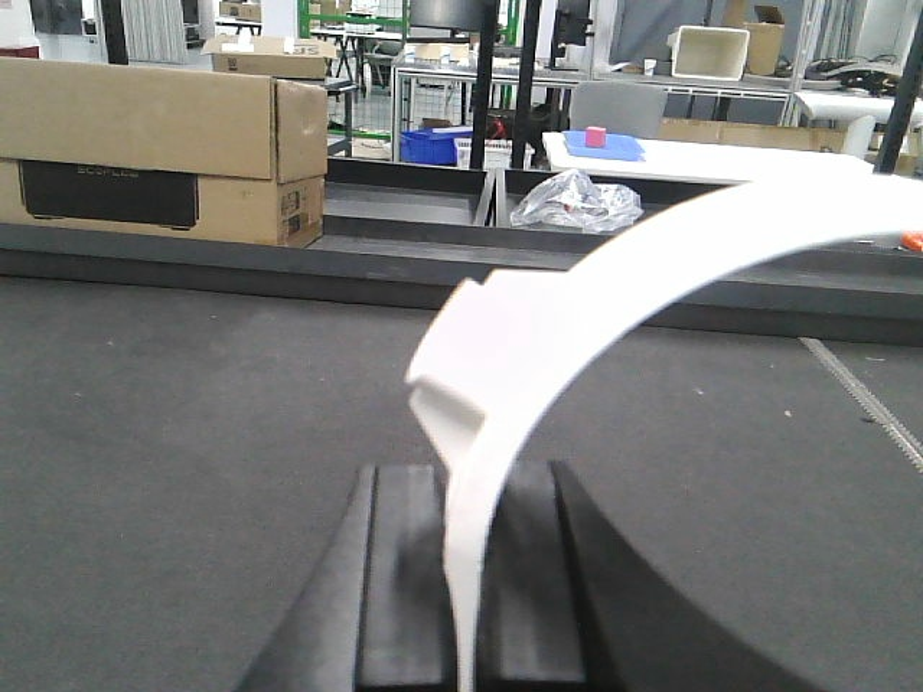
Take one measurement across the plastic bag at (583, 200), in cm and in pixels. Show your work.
Real span ≈ 26.3 cm
Edges: (527, 195), (641, 206)
Apparent span = √((641 - 527)² + (206 - 195)²) = 115 px
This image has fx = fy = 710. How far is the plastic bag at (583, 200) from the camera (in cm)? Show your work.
Depth = focal length · real span / apparent span = 710 · 26.3 / 115 = 162.4 cm
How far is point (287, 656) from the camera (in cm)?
7.2
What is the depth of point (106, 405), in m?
0.747
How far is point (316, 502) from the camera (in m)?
0.629
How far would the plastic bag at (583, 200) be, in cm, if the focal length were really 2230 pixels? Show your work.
Depth = focal length · real span / apparent span = 2230 · 26.3 / 115 = 510.0 cm
